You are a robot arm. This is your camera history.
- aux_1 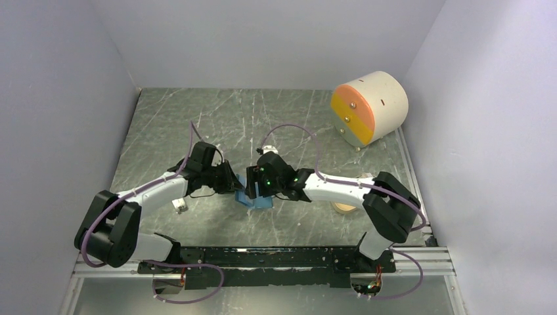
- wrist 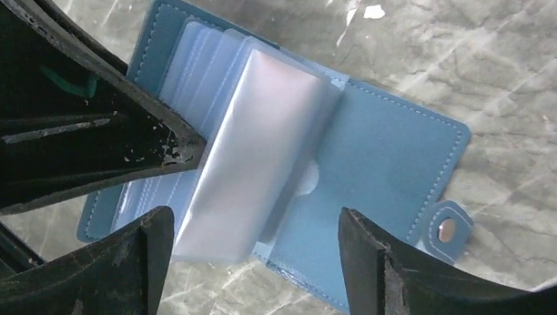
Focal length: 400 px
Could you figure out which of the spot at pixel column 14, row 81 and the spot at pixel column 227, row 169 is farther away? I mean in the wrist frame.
The spot at pixel column 227, row 169.
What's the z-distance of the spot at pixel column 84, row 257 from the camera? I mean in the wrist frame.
~3.9 in.
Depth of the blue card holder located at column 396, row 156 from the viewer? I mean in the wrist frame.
~7.3 in.
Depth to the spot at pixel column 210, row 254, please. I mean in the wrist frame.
~6.8 in.
